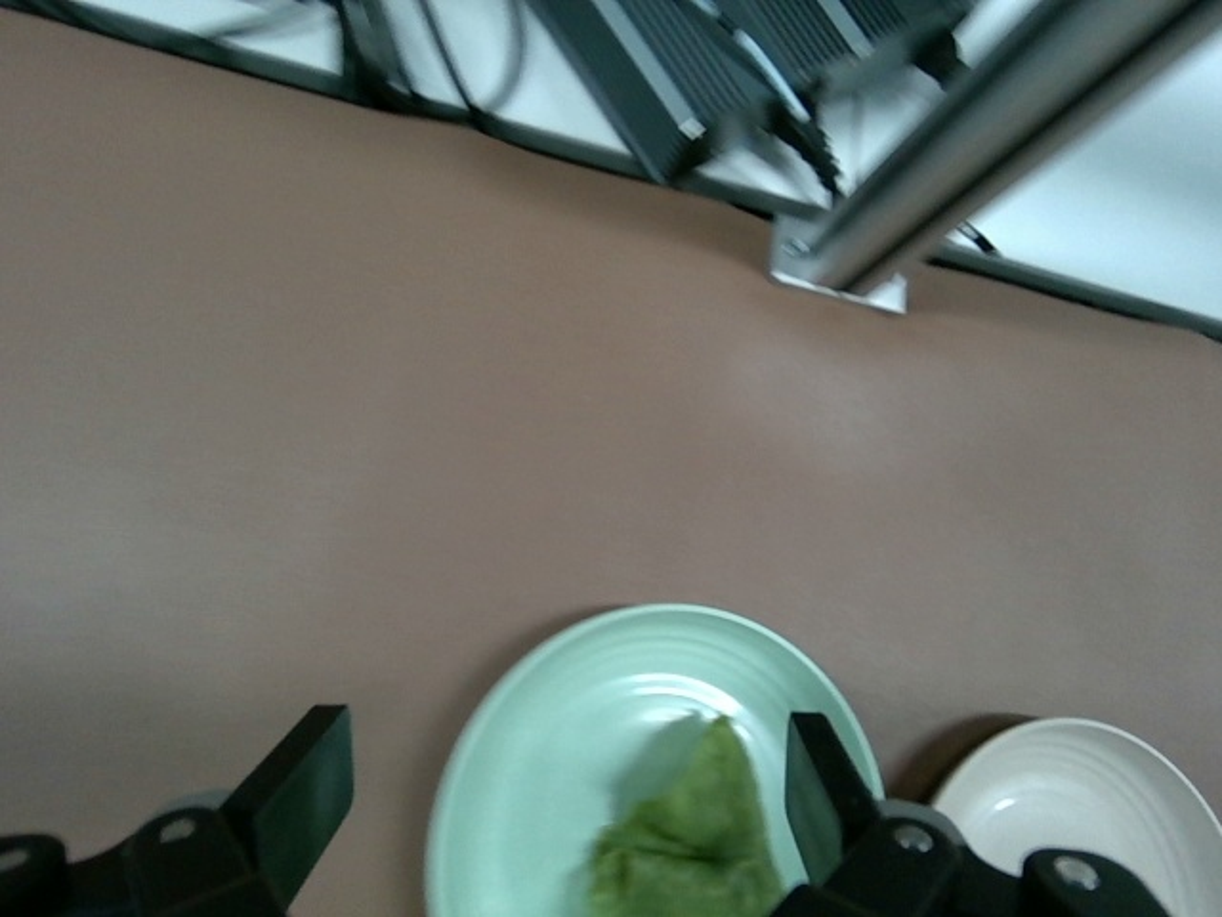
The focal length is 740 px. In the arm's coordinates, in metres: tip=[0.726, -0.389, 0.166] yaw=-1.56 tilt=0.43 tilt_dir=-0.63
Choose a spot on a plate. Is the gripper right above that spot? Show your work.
Plate: pixel (592, 725)
Where the gripper would land: (500, 706)
Gap right in the image: about 0.042 m
Gap up in the image: about -0.009 m
Image right, in the arm's axes = (cos(yaw), sin(yaw)) = (cos(-1.56), sin(-1.56)) = (0.011, -1.000)
Image up, in the arm's axes = (-sin(yaw), cos(yaw)) = (1.000, 0.011)
Move = gap right * image right + gap up * image up = 0.042 * (0.011, -1.000) + (-0.009) * (1.000, 0.011) = (-0.009, -0.042) m
Goal = tip + move = (0.726, -0.389) + (-0.009, -0.042) = (0.717, -0.431) m
Distance to move = sqrt((-0.009)^2 + (-0.042)^2) = 0.043 m
Lined up (within 0.02 m)? 0.043 >= 0.02, so no
